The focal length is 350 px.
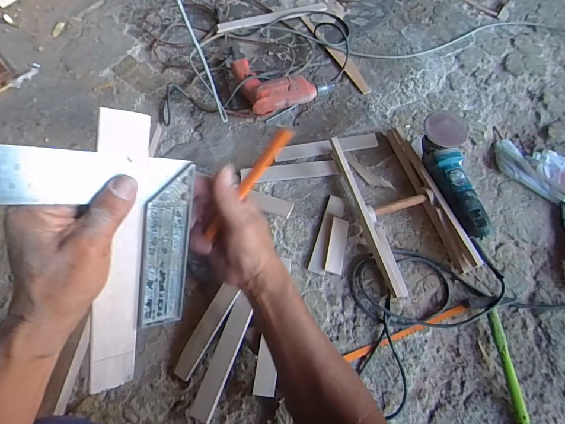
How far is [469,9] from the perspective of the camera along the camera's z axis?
3.364 ft

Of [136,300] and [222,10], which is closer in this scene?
[136,300]

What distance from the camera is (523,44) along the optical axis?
94.7cm

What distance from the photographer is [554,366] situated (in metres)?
0.614

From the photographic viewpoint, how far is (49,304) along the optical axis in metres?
0.247

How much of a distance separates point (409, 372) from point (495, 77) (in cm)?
78.1

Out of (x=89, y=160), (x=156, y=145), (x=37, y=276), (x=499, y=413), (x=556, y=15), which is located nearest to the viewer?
(x=37, y=276)

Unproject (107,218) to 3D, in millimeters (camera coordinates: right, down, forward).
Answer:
(-131, 5, 265)

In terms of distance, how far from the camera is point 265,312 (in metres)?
0.368

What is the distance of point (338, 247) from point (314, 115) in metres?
0.365

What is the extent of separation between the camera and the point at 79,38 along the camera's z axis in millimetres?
1074

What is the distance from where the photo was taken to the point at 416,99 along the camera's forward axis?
886 mm

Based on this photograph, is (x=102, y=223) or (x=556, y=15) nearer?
(x=102, y=223)

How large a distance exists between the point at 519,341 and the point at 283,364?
0.538m

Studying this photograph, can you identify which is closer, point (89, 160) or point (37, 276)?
point (37, 276)

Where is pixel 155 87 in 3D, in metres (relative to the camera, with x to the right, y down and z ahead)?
(-0.347, -0.340, 0.967)

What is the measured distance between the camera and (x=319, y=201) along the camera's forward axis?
771 millimetres

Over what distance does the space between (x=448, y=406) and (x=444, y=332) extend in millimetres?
125

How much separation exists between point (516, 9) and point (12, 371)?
4.475 feet

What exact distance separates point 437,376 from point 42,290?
637 millimetres

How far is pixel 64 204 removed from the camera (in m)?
0.264

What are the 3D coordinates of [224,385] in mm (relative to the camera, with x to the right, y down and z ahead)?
(-102, 312, 620)

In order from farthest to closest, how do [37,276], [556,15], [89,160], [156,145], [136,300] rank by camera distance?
[556,15] > [156,145] > [136,300] > [89,160] > [37,276]
